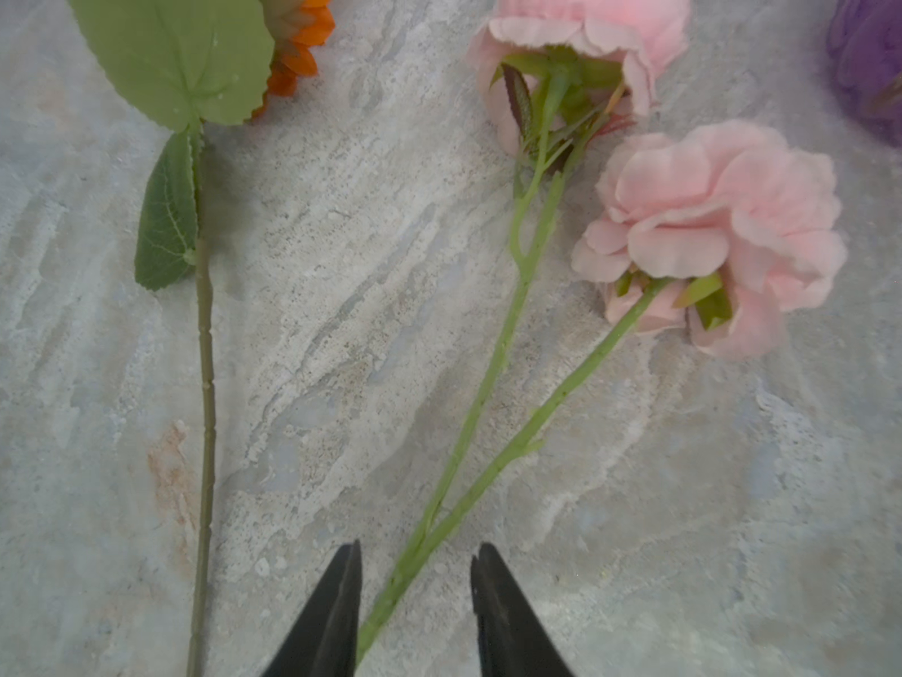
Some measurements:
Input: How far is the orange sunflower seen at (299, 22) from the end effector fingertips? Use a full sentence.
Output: Distance from the claw tips to the orange sunflower seen at (299, 22) is estimated at 8.3 inches.
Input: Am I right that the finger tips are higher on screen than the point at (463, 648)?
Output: Yes.
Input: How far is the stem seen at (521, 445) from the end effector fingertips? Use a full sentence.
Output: Distance from the claw tips to the stem seen at (521, 445) is estimated at 2.8 inches.
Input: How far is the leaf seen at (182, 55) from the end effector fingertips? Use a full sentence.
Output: Distance from the claw tips to the leaf seen at (182, 55) is estimated at 7.1 inches.
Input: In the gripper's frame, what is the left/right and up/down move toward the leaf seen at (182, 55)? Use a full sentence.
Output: Aligning the claw with the leaf seen at (182, 55) in the gripper's frame takes 3.3 inches left and 4.6 inches up.
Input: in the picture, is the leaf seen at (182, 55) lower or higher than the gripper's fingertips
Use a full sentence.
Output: The leaf seen at (182, 55) is higher in the picture.
